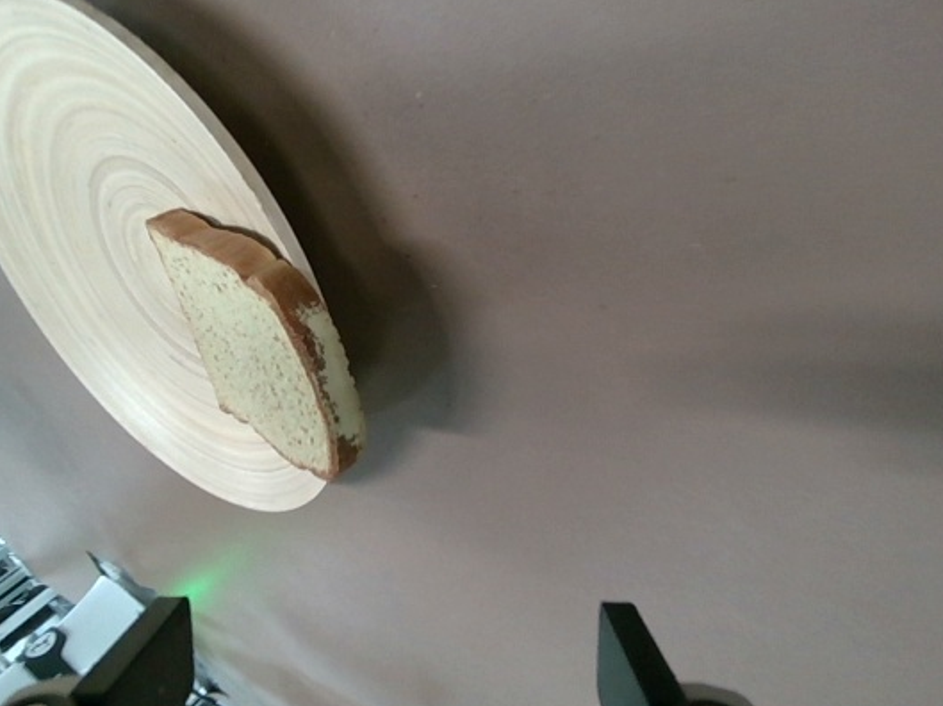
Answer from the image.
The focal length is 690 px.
If I wanted my jaws lined up with the bread near (270, 344), how far would I slide sideways? Answer in mm. Return JSON. Count left as positive.
Answer:
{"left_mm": 58}
What advance is still needed to bring the fingertips level with the bread near (270, 344)? Answer in mm. Return JSON.
Answer:
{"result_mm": 119}
How far is the round pale-wood plate near (79, 138) displaced sideways from the gripper fingers? Answer in mm. Return JSON. Positive means left.
Answer:
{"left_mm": 174}
What forward distance along the approach axis separates the fingertips from the round pale-wood plate near (79, 138)? Answer in mm. Return JSON.
Answer:
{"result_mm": 205}
